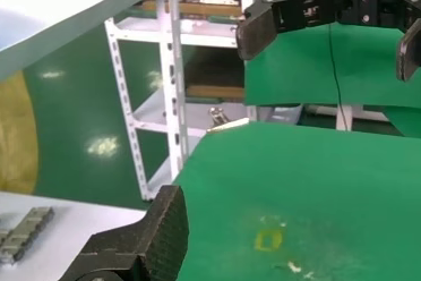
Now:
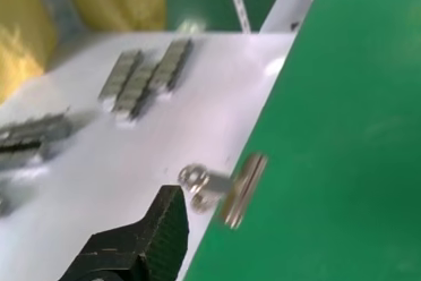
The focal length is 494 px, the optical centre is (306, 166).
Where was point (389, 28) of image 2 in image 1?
[221, 235]
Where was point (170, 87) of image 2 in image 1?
[16, 259]
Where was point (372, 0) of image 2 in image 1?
[214, 204]
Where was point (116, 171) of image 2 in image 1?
out of view
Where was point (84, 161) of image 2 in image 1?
out of view
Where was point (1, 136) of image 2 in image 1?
out of view
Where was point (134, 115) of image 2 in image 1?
out of view
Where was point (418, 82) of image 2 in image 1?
out of view
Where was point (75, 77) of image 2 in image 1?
out of view
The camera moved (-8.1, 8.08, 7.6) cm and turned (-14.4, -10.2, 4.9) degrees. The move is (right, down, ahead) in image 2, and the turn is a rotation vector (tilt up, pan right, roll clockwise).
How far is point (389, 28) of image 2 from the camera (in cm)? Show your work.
Same point in image 1: (221, 235)
Lens distortion: small
Corrected for the turn = (221, 235) rotated by (14.4, 10.2, -4.9) degrees = (311, 113)
Shift in y = 113 - 28 = 85 px
Pixels from centre = 113 - 166 = -53 px
Depth = (focal length * move down - pixels from centre * move ahead) / shift = (494 * 8.08 - (-53) * 7.6) / 85 = (3991.52 - (-402.8)) / 85 = 4394.32 / 85 = 51.7 cm
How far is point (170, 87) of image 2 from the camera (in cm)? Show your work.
Same point in image 1: (16, 259)
Lens distortion: small
Corrected for the turn = (16, 259) rotated by (14.4, 10.2, -4.9) degrees = (131, 150)
Shift in y = 150 - 87 = 63 px
Pixels from centre = 150 - 166 = -16 px
Depth = (focal length * move down - pixels from centre * move ahead) / shift = (494 * 8.08 - (-16) * 7.6) / 63 = (3991.52 - (-121.6)) / 63 = 4113.12 / 63 = 65.3 cm
